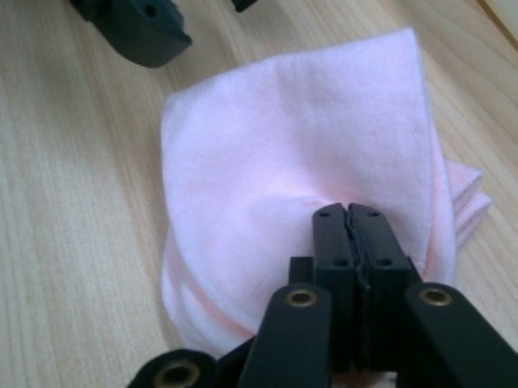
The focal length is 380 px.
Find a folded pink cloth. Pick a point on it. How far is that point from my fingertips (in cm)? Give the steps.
Where the fingertips would meet: pixel (342, 231), depth ≈ 11.2 cm
Folded pink cloth: pixel (293, 165), depth ≈ 10.1 cm
Ahead = object depth - fingertip depth = 10.1 - 11.2 = -1.1 cm
Right of the fingertips ≈ -1.4 cm
Down from the fingertips ≈ -1.8 cm
Total distance = sqrt(ahead^2 + right^2 + down^2) = sqrt((-1.1)^2 + (-1.4)^2 + (-1.8)^2) = 2.5 cm
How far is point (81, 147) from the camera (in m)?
0.126
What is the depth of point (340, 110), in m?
0.094
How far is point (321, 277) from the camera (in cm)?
6.7
